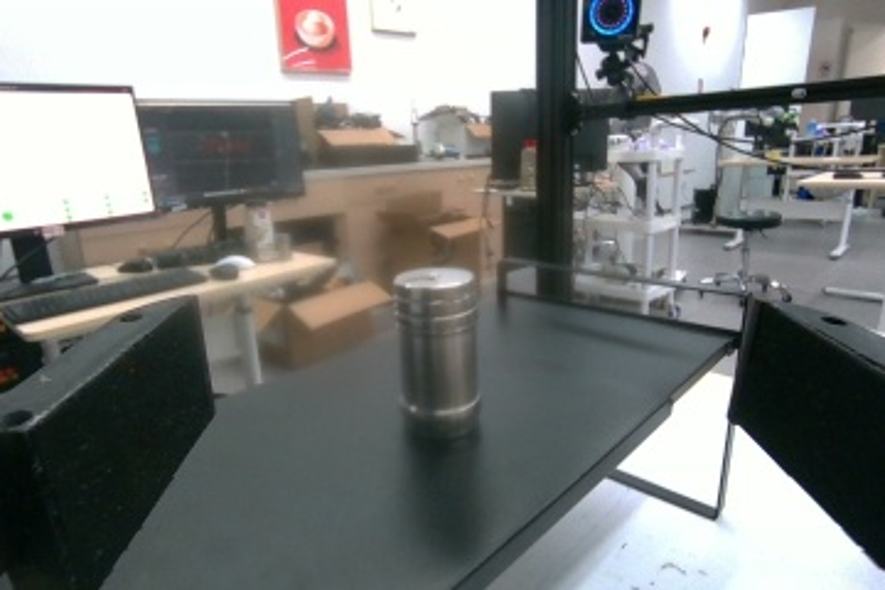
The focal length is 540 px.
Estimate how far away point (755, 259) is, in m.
3.84
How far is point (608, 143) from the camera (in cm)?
243.2
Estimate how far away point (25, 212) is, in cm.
131.5
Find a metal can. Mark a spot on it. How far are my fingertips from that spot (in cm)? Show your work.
Where the fingertips would meet: pixel (461, 331), depth ~ 11.4 cm
Metal can: pixel (436, 352), depth ~ 25.4 cm
Forward = object depth - fingertip depth = 25.4 - 11.4 = 14.0 cm
Right of the fingertips ~ 0.0 cm
Down from the fingertips ~ 1.9 cm
Straight-line distance = sqrt(forward**2 + right**2 + down**2) = sqrt(14.0**2 + 0.0**2 + 1.9**2) = 14.1 cm
